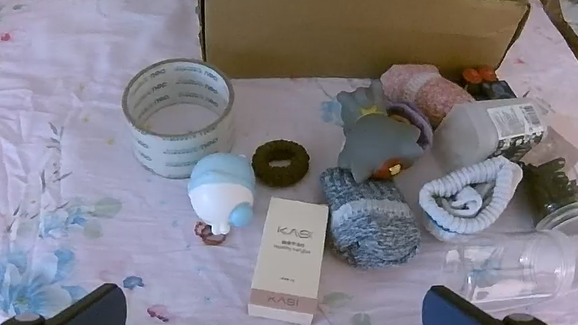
**Can you tell me whether the grey sock roll located at (373,226) or the tape roll located at (173,82) is smaller in real life?**
The grey sock roll

**When the grey sock roll located at (373,226) is moved to the tape roll located at (173,82), is the motion up or down in the image?**
Up

**Estimate the width of the blue-white toy located at (220,185): is it above 0.8 inches? Write 1 for yes and 0 for no.**
1

